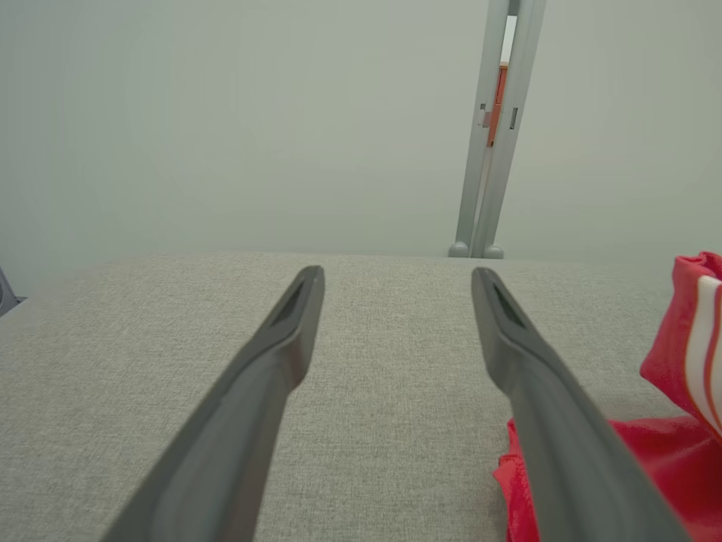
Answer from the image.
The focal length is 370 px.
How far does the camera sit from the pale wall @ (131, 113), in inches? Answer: About 24.9 inches
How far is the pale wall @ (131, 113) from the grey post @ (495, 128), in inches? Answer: About 24.5 inches
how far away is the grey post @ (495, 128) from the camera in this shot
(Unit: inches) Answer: About 24.0 inches
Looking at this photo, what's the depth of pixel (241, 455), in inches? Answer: About 2.5 inches
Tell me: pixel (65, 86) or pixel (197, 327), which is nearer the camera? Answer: Pixel (197, 327)
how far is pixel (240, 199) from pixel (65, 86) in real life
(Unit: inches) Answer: About 12.9 inches
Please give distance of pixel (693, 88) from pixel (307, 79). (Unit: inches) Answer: About 25.0 inches
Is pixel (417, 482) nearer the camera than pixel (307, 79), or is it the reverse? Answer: Pixel (417, 482)
